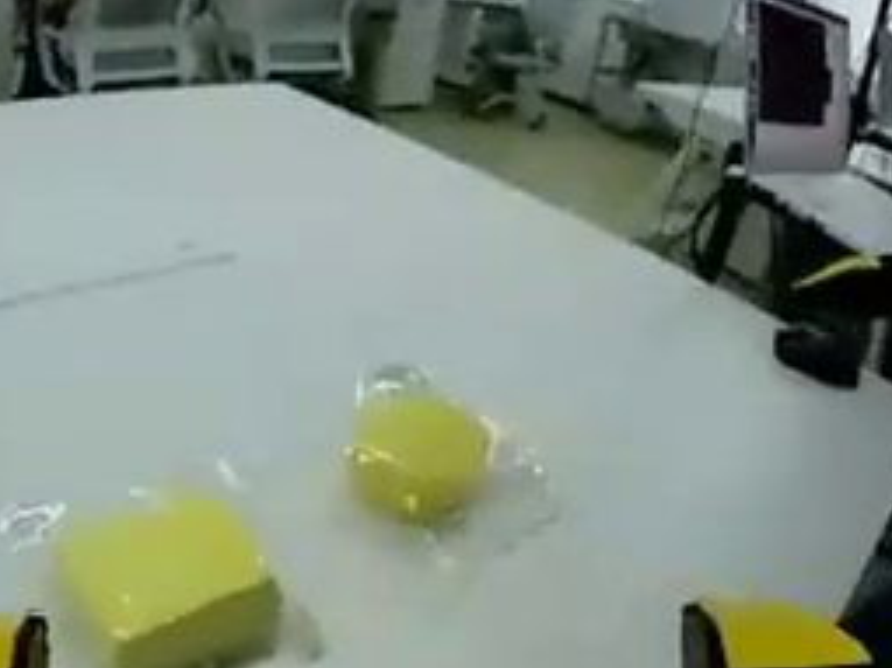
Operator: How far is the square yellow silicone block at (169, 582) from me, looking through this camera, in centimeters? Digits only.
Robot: 29
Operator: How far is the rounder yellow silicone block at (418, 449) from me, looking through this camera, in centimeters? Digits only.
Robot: 41
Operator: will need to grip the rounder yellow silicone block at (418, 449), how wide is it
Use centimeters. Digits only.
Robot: 7
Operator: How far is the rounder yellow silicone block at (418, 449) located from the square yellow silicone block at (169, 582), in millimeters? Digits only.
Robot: 165
